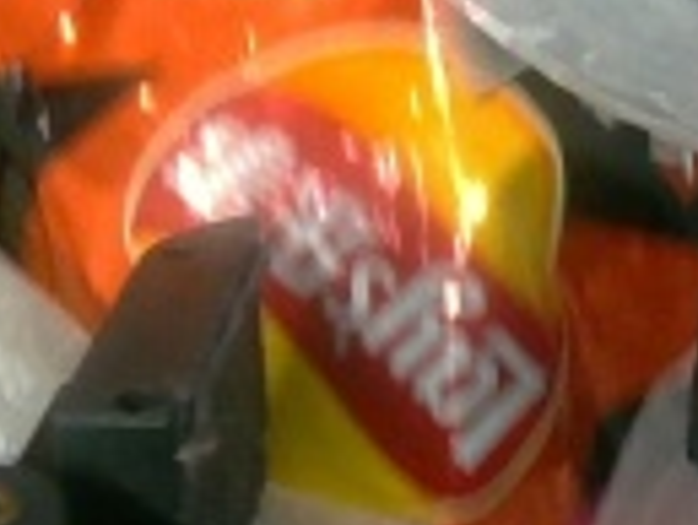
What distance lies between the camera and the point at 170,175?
0.108 m

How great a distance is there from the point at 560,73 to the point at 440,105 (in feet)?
0.040

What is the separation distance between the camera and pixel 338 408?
0.345ft

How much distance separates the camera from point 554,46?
0.355 ft

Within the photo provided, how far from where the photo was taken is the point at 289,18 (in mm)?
110

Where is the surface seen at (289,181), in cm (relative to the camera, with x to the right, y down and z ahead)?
(-0.5, -0.7, 10.4)

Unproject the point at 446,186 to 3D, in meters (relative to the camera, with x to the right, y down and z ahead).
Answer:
(0.008, -0.007, 0.102)

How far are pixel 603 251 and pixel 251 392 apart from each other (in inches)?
1.34

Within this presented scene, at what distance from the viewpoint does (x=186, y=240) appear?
0.311 ft

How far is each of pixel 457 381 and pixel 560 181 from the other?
2.1 centimetres

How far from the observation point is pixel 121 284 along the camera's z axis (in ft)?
0.318

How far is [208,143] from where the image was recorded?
0.110 m

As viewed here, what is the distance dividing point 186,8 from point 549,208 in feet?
0.128

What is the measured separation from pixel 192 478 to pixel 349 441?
3.8 cm

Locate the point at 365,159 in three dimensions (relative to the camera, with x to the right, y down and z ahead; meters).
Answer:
(0.001, -0.009, 0.105)

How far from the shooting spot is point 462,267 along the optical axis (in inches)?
3.98

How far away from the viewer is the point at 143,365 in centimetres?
7.7
